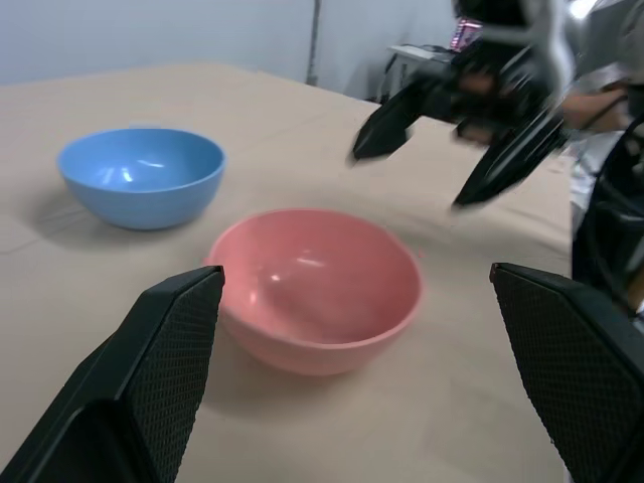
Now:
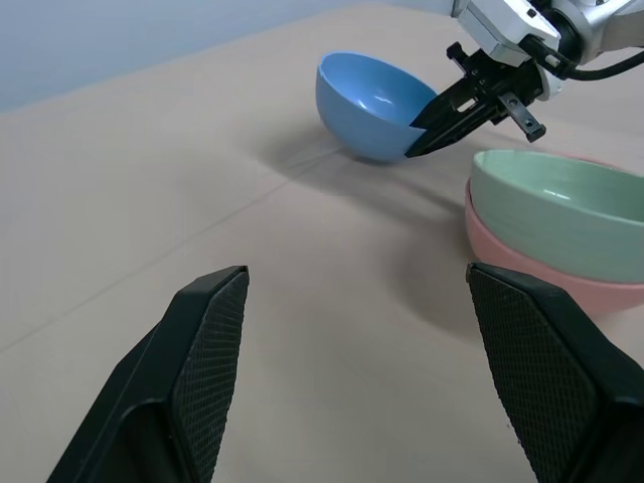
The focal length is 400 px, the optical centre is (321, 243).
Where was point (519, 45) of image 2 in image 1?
moved
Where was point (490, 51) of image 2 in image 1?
moved
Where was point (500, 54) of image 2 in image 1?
moved
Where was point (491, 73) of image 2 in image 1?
moved
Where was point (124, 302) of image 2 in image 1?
out of view
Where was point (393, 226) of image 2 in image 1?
hidden
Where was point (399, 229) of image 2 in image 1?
hidden
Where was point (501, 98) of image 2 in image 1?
moved
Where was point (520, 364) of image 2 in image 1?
on the gripper
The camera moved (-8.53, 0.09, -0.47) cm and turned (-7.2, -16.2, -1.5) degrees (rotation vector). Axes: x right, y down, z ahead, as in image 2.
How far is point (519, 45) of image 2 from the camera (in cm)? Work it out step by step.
Match in image 1: it moved, so can't triangulate
Depth by eye ≈ 25.2 cm
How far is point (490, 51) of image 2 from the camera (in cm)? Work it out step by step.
Match in image 1: it moved, so can't triangulate
Depth by eye ≈ 26.7 cm
